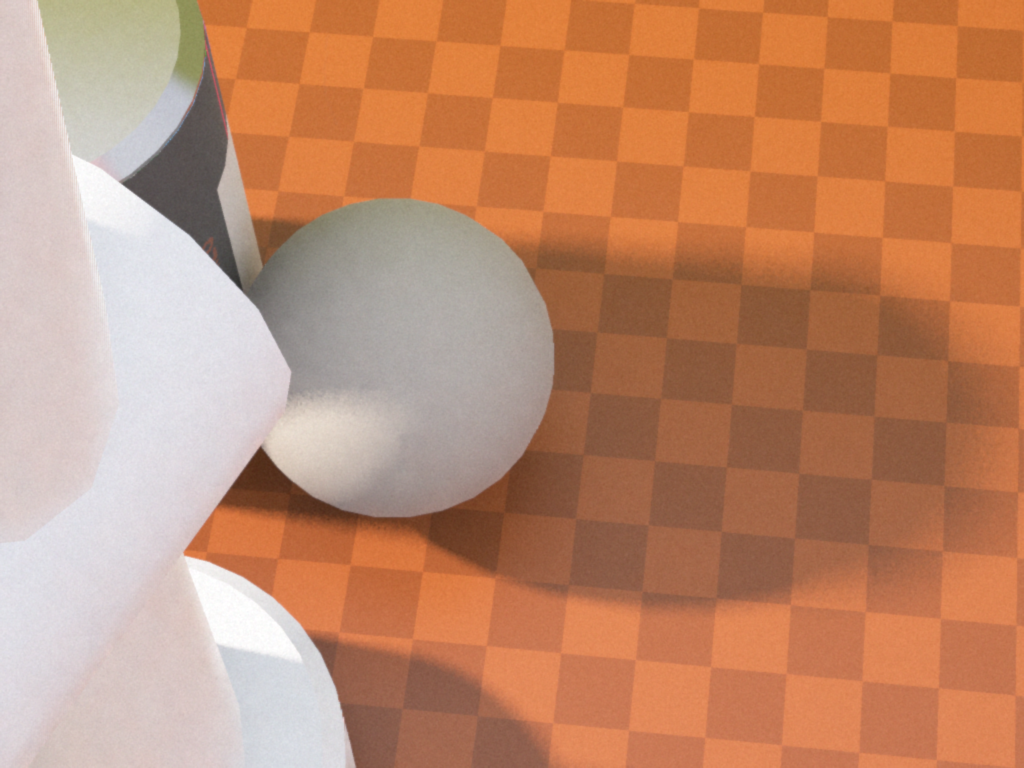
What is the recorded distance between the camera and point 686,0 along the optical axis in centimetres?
57.6

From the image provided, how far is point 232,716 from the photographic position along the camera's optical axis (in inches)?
17.12

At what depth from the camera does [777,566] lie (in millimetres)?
500

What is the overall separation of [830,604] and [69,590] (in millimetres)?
219

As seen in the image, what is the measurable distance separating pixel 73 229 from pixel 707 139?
0.977ft

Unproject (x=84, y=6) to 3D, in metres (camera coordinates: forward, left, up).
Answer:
(0.442, 0.081, 0.071)

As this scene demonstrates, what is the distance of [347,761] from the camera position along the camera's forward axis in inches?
17.89

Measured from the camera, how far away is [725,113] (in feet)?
1.834

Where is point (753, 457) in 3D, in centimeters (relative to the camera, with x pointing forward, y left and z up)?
(51.3, -5.3, -1.6)

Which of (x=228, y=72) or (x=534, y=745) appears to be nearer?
(x=534, y=745)

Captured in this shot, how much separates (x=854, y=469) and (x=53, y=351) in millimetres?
264

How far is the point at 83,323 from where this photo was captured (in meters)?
0.293

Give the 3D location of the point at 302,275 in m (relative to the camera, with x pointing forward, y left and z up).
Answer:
(0.467, 0.042, 0.022)

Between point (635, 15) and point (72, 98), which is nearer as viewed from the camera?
point (72, 98)

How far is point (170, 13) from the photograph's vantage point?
44.0 centimetres

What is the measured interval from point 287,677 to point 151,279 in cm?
14.8

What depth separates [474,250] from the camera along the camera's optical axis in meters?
0.471

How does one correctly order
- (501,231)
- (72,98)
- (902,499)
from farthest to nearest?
(501,231)
(902,499)
(72,98)

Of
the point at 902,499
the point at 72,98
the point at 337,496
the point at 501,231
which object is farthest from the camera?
the point at 501,231

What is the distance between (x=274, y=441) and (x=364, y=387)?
0.027 m

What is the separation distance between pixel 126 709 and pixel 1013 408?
0.747 ft

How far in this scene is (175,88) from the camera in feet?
1.421
